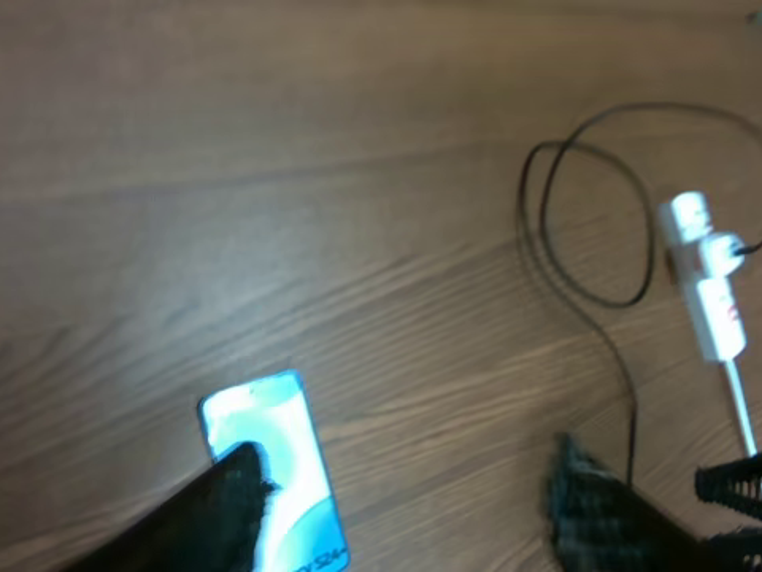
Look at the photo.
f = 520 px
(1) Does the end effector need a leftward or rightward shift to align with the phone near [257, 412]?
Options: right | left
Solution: left
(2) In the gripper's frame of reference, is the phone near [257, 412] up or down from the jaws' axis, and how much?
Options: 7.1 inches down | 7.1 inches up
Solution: 7.1 inches down
